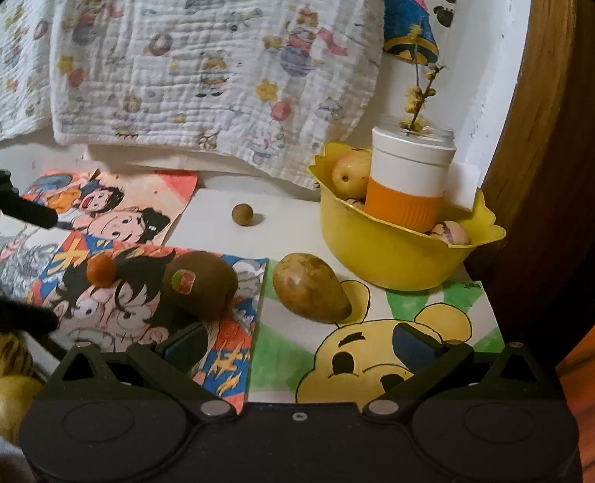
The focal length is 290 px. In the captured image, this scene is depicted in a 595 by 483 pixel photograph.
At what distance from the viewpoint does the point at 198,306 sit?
0.711ft

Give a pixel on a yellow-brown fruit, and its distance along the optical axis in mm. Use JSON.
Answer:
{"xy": [310, 287], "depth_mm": 229}

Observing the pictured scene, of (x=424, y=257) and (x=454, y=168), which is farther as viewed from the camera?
(x=454, y=168)

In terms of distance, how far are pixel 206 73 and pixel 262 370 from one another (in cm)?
34.1

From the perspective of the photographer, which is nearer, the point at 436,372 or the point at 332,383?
the point at 436,372

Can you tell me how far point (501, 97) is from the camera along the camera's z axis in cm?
27.0

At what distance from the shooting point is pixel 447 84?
0.310 m

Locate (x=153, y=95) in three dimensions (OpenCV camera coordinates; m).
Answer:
(-0.194, -0.200, 0.317)

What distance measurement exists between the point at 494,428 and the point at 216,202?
15.90 inches

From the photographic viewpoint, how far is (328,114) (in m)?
0.320

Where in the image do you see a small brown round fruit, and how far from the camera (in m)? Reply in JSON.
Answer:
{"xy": [242, 213], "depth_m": 0.352}

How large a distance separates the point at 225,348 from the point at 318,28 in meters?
0.340

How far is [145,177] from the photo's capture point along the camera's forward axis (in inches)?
16.12

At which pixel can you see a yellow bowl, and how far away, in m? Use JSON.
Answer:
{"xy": [393, 257], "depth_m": 0.242}

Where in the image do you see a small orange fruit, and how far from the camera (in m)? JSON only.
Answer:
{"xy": [101, 269], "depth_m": 0.234}

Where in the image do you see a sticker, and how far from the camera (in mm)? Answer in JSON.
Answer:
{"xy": [183, 282], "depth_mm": 214}

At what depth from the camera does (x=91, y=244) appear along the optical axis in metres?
0.288

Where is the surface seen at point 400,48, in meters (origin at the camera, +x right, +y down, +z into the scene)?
(0.129, -0.249, 0.287)

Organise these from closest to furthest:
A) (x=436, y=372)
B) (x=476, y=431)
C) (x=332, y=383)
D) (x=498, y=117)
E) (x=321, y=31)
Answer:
1. (x=476, y=431)
2. (x=436, y=372)
3. (x=332, y=383)
4. (x=321, y=31)
5. (x=498, y=117)

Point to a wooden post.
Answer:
(546, 146)

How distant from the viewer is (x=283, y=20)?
10.11 inches

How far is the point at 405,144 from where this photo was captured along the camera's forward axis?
0.225 meters

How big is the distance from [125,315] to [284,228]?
0.217m
